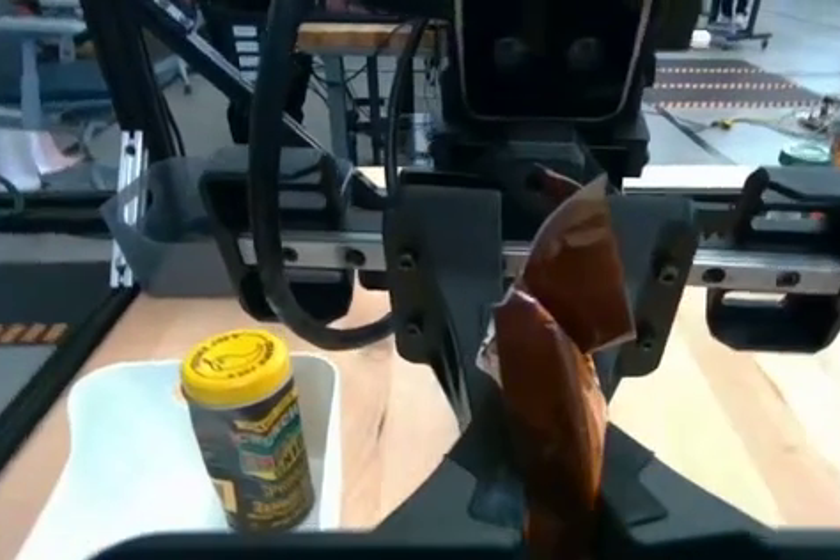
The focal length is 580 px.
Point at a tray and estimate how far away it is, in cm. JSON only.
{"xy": [133, 490], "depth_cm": 33.7}
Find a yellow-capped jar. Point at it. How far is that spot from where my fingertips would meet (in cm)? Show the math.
Where the fingertips would meet: pixel (518, 415), depth ~ 10.9 cm
Yellow-capped jar: pixel (240, 390), depth ~ 25.9 cm
Ahead = object depth - fingertip depth = 25.9 - 10.9 = 15.0 cm
Right of the fingertips ~ -11.1 cm
Down from the fingertips ~ 1.5 cm
Straight-line distance = sqrt(ahead**2 + right**2 + down**2) = sqrt(15.0**2 + (-11.1)**2 + 1.5**2) = 18.7 cm
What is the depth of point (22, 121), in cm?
242.2
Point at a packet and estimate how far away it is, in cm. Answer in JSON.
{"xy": [562, 312], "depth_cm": 8.8}
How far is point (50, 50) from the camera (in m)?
2.473
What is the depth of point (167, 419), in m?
0.336
